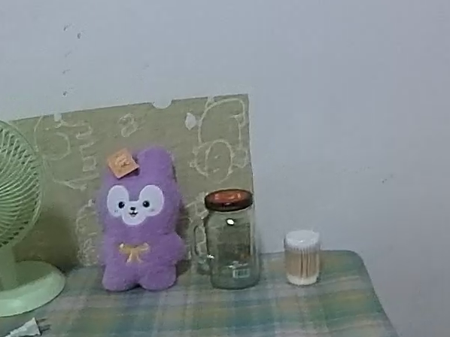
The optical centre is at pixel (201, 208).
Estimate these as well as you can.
Q: camera frame is x right, y down, z forward. where is the purple plush, in centimeters?
A: (-9.3, -2.0, 70.4)
